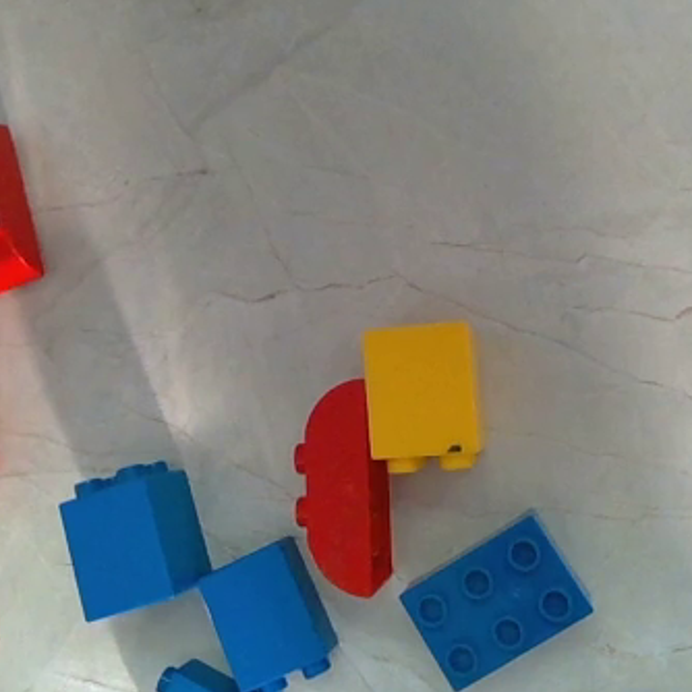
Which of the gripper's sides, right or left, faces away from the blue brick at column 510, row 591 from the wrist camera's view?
left
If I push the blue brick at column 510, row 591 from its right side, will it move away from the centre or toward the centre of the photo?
toward the centre
